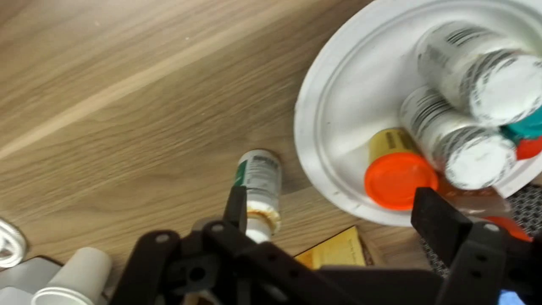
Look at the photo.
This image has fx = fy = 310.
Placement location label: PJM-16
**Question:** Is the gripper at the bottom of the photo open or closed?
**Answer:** It is open.

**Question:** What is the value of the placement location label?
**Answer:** PJM-16

**Question:** depth check: the small bottle at (x=261, y=180) beyond the spot at pixel (x=77, y=208)? (Y/N)
**Answer:** N.

**Question:** What depth would a depth sensor at the camera report for the plate at (x=349, y=116) in inches?
**Answer:** 10.4 inches.

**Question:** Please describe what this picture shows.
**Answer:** The picture shows a black robotic gripper above a wood-grain surface, with several small containers on a white plate at the right, another small bottle near the gripper, and white cups at the lower left.

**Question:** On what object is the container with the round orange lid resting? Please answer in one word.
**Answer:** Plate

